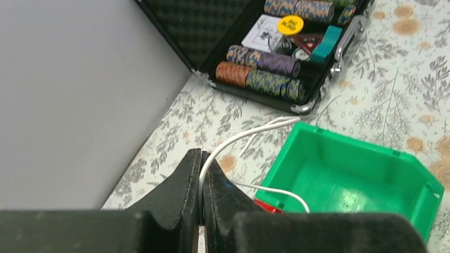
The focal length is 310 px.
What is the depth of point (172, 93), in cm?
64.4
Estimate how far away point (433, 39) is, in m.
0.50
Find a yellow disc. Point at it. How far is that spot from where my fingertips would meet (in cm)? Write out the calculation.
Where the fingertips would meet: pixel (201, 159), depth ~ 14.9 cm
Yellow disc: pixel (290, 25), depth ~ 59.6 cm
Forward = object depth - fingertip depth = 59.6 - 14.9 = 44.7 cm
Right of the fingertips ~ 16.8 cm
Down from the fingertips ~ -20.3 cm
Total distance = sqrt(forward**2 + right**2 + down**2) = sqrt(44.7**2 + 16.8**2 + (-20.3)**2) = 51.9 cm
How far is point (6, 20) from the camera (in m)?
0.37
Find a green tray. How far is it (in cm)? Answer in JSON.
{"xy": [339, 173], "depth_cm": 43.7}
